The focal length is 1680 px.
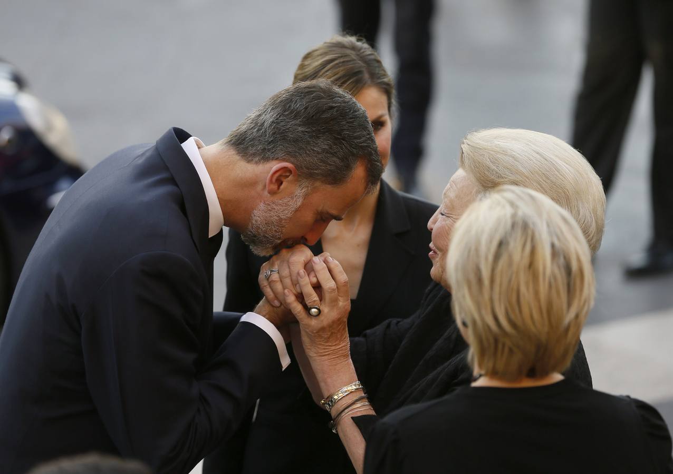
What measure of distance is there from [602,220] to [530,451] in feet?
4.05

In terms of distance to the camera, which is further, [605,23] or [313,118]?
[605,23]

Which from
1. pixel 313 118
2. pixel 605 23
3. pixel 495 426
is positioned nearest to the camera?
pixel 495 426

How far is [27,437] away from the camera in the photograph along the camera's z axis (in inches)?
165

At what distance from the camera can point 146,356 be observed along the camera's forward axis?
392 cm

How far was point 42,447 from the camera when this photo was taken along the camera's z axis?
4.20 meters

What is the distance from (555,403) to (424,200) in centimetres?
263

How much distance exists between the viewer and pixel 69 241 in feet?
13.4

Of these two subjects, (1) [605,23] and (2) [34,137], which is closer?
(2) [34,137]

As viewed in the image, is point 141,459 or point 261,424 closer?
point 141,459

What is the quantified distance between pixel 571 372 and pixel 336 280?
2.49 feet

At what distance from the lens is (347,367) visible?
4.75 m

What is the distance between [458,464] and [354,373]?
4.41 ft

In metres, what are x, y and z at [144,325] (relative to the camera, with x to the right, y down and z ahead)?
(-0.45, 0.21, 3.90)

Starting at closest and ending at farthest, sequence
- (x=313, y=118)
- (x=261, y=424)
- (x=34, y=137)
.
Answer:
(x=313, y=118) < (x=261, y=424) < (x=34, y=137)

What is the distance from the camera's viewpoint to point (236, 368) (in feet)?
14.5

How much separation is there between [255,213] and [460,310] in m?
1.26

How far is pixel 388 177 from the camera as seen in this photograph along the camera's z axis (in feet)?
44.1

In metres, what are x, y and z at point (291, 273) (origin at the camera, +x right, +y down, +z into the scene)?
(-0.13, 0.10, 4.72)

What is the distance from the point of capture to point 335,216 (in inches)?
195

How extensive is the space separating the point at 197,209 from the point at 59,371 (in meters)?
0.59

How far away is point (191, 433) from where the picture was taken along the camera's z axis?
4.07 meters

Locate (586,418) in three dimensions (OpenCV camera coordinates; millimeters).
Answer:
(526, 384, 3535)
